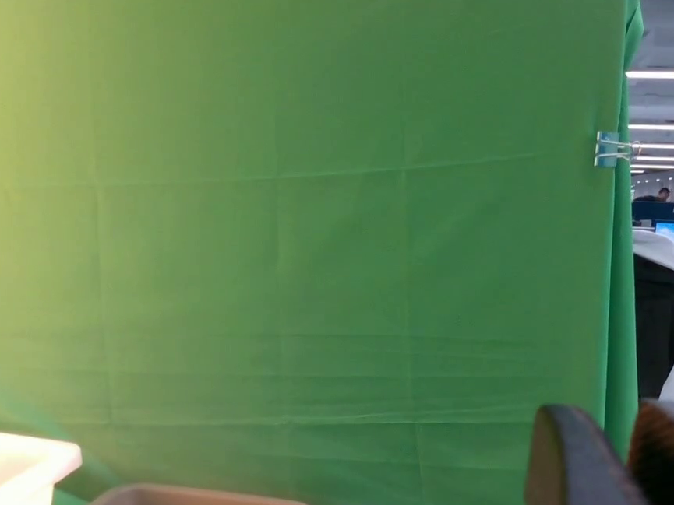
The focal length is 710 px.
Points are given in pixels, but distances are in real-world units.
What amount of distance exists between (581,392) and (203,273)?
384 mm

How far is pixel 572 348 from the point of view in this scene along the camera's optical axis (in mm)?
654

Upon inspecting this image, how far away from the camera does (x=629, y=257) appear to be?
664 mm

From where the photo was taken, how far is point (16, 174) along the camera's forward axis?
736 millimetres

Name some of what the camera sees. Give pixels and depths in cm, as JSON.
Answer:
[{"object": "green curtain", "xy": [228, 212], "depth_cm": 69.9}]

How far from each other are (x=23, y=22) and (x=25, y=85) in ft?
0.198

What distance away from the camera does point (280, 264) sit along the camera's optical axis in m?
0.697

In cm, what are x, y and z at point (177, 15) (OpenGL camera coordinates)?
(-15.1, 22.4, -68.1)

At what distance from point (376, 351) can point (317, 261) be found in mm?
106

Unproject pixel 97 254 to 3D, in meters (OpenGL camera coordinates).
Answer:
(-0.245, -0.002, -0.731)

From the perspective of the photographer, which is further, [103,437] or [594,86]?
[103,437]

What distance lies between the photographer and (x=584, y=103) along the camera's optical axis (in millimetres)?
621

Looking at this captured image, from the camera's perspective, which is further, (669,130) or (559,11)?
(669,130)

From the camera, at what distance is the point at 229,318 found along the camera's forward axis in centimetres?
71.5

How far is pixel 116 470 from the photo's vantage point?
762mm

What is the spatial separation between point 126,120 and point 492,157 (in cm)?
35.6

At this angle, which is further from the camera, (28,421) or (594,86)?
(28,421)

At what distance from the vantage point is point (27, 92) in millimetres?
720
